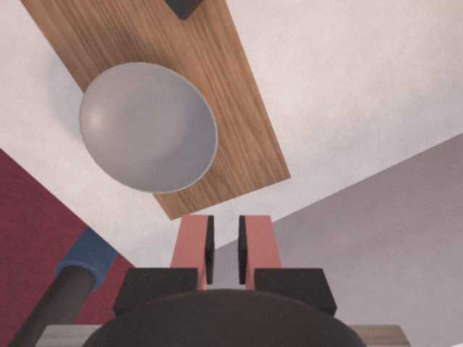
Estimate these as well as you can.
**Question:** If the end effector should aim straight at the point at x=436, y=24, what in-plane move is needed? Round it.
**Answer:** 0.26 m right, 0.07 m up.

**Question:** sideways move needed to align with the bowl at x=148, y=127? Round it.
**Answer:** 0.12 m left.

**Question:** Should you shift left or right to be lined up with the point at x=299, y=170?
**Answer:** Right.

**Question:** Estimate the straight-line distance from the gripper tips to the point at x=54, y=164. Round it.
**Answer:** 0.42 m.

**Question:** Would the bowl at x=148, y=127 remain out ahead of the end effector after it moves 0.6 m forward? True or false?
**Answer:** False.

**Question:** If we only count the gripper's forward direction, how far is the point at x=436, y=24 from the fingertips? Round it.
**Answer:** 0.29 m.

